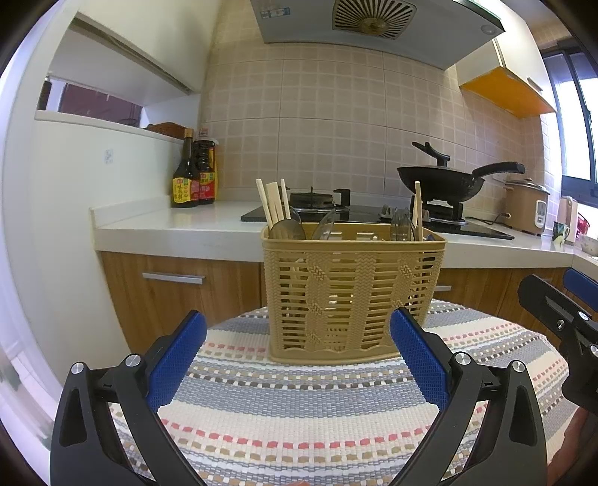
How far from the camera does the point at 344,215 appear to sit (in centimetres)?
54.1

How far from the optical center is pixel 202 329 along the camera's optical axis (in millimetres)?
101

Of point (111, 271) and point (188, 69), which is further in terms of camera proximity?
point (188, 69)

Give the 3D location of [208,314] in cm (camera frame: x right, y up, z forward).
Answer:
(-17.5, -13.0, 41.2)

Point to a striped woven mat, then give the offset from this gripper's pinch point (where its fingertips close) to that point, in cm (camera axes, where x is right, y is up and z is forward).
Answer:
[299, 411], offset (0.1, -11.6, 4.2)

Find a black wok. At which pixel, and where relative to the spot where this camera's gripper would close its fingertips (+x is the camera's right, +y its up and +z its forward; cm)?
(445, 183), offset (41.8, 21.8, 41.0)

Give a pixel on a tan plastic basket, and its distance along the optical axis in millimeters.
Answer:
(353,295), 209 millimeters

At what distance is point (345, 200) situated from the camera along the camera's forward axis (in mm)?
666

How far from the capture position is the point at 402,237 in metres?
0.25

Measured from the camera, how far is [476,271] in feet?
1.24

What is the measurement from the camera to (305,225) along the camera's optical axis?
25.9cm

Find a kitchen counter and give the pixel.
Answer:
(179, 228)

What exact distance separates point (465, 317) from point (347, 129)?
2.694ft

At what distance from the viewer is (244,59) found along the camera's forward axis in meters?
0.75

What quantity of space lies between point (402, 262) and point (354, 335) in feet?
0.30

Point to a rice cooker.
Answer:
(525, 206)

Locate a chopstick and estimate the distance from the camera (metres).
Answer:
[419, 209], 0.242 metres

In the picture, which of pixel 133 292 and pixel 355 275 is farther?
pixel 133 292

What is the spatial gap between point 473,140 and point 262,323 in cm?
124.5

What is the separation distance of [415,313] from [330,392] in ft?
0.41

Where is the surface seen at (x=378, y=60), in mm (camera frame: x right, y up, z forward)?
(361, 850, 739)

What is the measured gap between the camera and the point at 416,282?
21.1 cm

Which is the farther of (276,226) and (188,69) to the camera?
(188,69)
